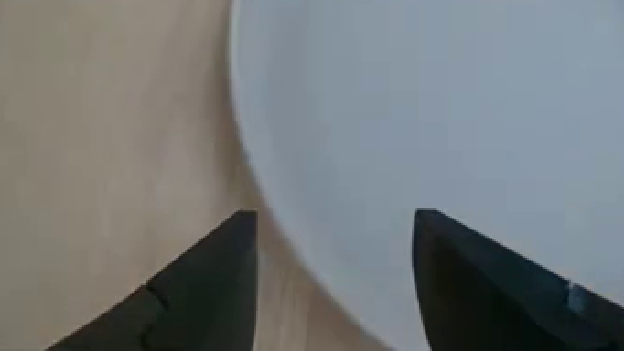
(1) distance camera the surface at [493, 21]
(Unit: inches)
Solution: Approximately 8.3 inches.
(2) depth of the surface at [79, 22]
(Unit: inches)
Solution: Approximately 6.6 inches.
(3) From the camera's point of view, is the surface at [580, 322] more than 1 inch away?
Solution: Yes.
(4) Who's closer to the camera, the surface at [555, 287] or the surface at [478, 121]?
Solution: The surface at [555, 287].
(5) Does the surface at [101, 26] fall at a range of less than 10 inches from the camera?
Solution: Yes.
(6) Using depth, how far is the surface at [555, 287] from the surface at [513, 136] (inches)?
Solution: Approximately 5.3 inches.
